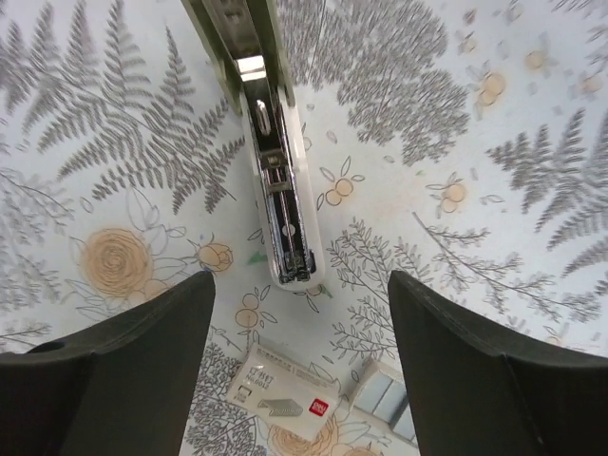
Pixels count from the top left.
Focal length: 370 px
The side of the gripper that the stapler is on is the left.
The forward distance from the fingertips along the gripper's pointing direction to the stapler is 6 cm.
